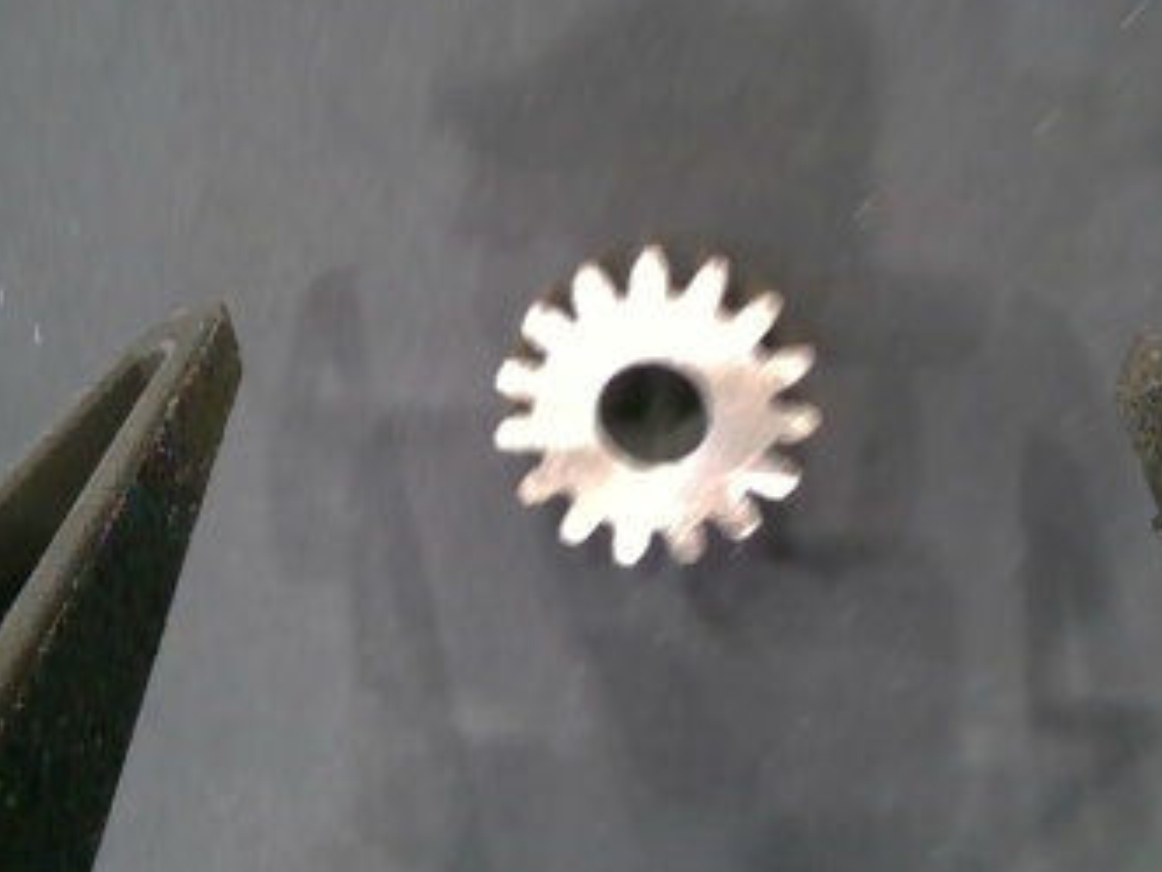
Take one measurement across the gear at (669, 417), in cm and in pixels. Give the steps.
Actual size ~ 3.9 cm
Endpoints: (542, 301), (759, 500)
Size in pixels = sqrt((759 - 542)**2 + (500 - 301)**2) = 294 px
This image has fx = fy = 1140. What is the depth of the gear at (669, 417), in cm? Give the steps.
Depth = focal length * actual size / size in pixels = 1140 * 3.9 / 294 = 15.1 cm
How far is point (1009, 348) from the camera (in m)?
0.169
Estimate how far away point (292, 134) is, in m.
0.167
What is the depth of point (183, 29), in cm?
16.4
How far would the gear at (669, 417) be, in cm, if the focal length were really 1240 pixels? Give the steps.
Depth = focal length * actual size / size in pixels = 1240 * 3.9 / 294 = 16.4 cm
